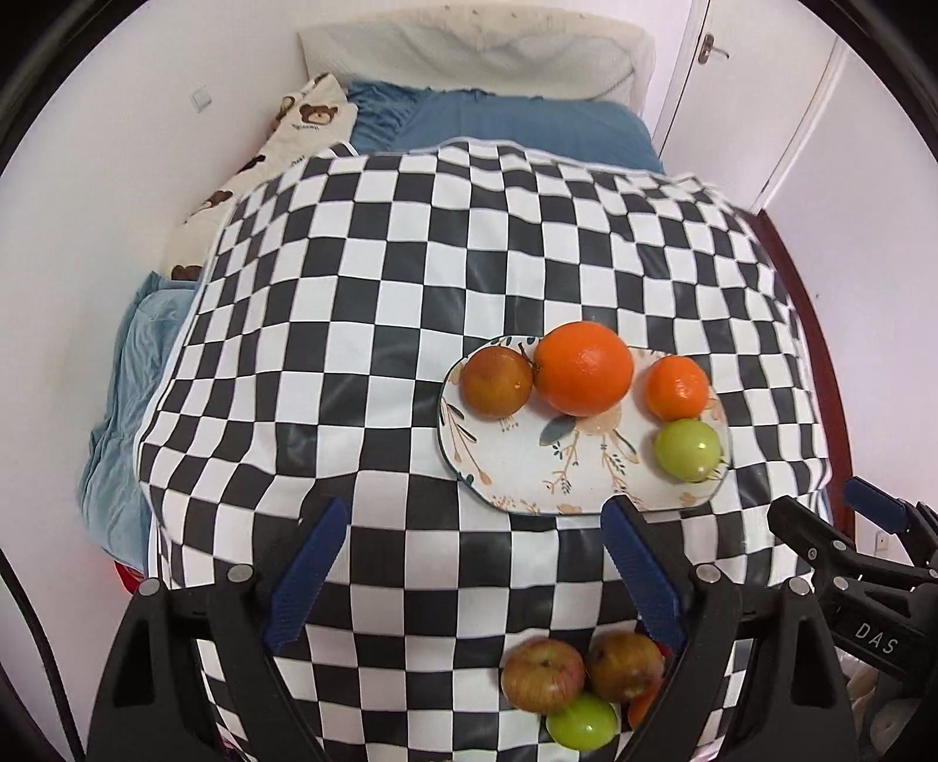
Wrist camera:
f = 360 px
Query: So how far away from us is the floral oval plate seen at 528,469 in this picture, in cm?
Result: 28.0
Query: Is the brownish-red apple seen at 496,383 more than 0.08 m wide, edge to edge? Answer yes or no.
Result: no
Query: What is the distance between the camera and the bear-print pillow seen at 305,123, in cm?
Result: 89.9
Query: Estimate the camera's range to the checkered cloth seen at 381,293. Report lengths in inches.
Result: 11.7
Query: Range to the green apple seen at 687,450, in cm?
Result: 25.0
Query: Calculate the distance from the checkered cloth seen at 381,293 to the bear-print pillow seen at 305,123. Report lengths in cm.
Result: 118.8
